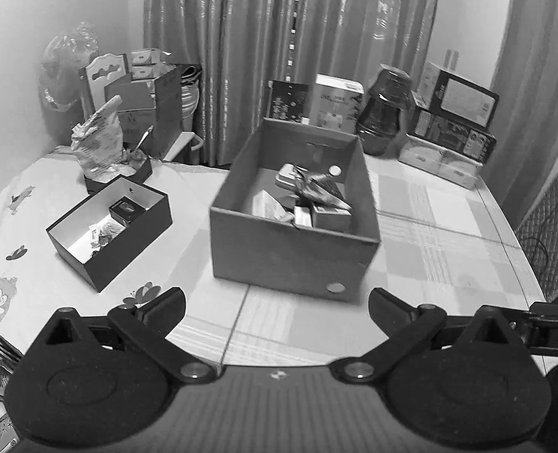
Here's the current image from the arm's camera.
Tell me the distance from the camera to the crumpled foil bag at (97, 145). 93.5 centimetres
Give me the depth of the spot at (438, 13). 104.2 centimetres
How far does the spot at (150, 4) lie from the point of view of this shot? 128.0 centimetres
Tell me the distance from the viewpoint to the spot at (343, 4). 119.3 centimetres
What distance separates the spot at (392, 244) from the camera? 51.7 centimetres
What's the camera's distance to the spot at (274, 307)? 38.4 centimetres
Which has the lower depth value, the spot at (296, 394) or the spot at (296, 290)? The spot at (296, 394)
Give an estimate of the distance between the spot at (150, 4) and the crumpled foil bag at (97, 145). 121.2 centimetres
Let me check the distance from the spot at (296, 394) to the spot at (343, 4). 176.3 centimetres
